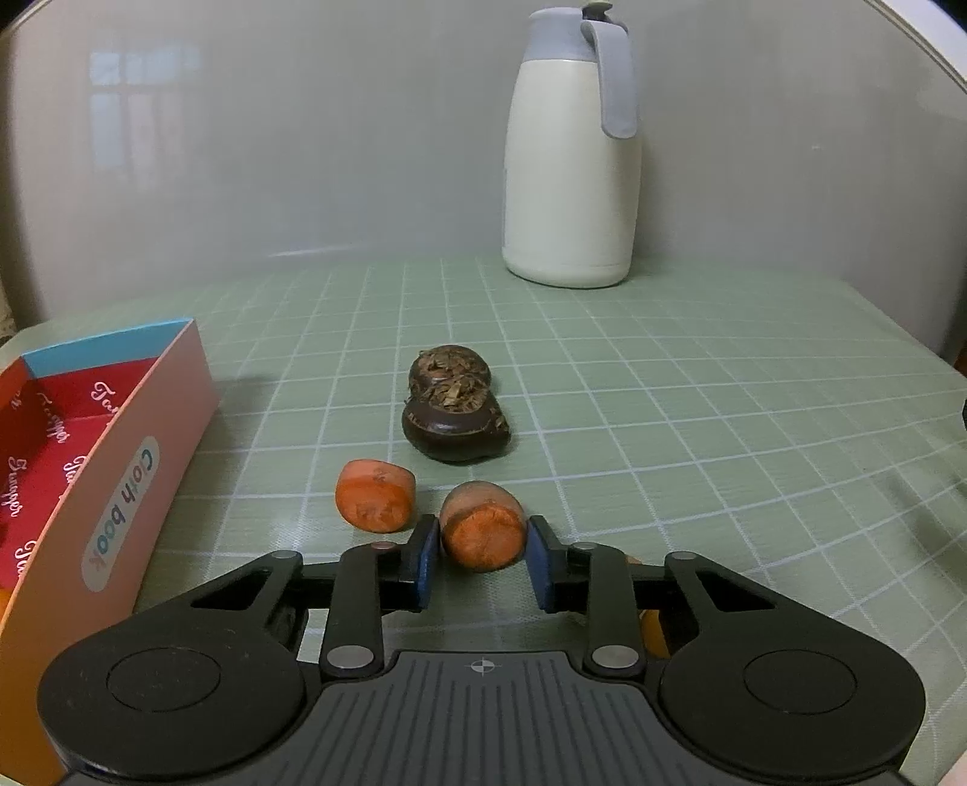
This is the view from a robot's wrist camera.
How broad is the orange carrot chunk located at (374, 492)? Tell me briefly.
I'd put it at 31 mm.

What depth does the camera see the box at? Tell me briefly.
Approximately 122 mm.

